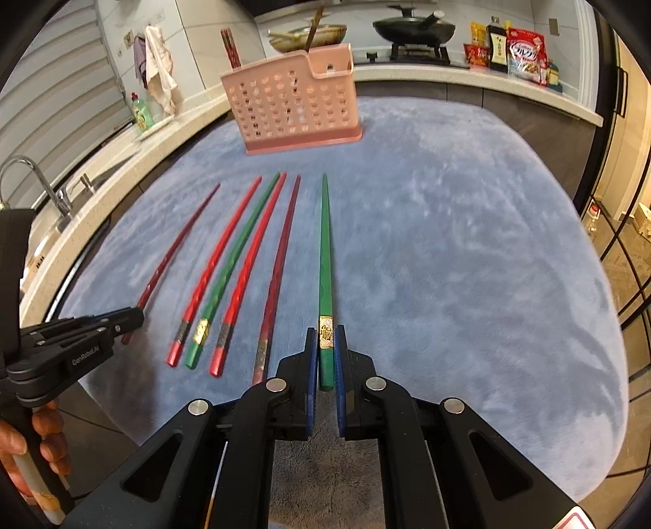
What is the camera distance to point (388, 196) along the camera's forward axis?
234mm

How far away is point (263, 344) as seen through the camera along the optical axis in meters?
0.16

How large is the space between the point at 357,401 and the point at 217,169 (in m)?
0.40

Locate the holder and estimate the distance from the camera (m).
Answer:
[291,110], 0.294 m

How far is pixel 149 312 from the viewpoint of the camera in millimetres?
198

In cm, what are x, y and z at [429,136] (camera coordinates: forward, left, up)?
(31.1, -15.1, 20.2)

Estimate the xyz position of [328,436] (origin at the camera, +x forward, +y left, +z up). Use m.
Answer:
(0.120, -0.001, -0.091)

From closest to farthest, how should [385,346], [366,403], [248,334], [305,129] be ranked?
1. [366,403]
2. [385,346]
3. [248,334]
4. [305,129]

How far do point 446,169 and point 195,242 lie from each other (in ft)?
0.96

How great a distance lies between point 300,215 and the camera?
238 millimetres

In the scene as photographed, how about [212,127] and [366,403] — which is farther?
[212,127]

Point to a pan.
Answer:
[413, 28]

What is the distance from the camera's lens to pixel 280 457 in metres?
0.12

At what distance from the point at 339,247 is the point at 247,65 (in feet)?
0.93

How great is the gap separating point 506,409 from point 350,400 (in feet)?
0.38

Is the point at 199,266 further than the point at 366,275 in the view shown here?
Yes

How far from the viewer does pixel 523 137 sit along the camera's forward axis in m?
0.56

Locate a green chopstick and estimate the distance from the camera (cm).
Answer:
[325,260], 17.7 cm

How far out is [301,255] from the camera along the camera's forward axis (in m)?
0.21

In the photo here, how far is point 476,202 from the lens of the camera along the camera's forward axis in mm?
211
